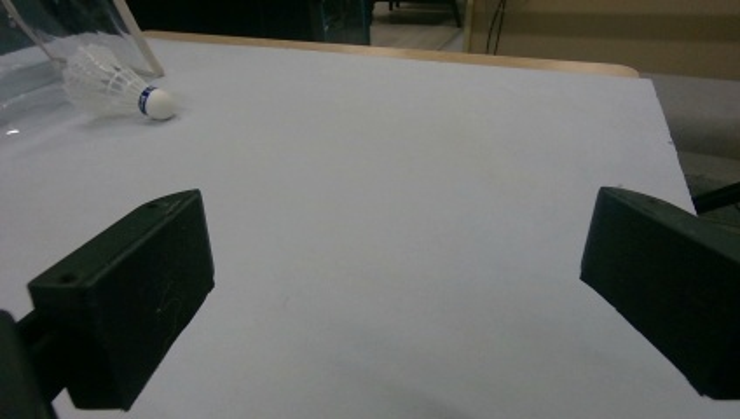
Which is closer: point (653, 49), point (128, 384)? point (128, 384)
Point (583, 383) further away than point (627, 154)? no
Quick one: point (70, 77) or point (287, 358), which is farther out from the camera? point (70, 77)
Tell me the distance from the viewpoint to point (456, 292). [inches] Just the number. 6.7
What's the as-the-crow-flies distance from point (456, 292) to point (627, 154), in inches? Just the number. 6.5
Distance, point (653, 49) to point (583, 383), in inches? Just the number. 56.6
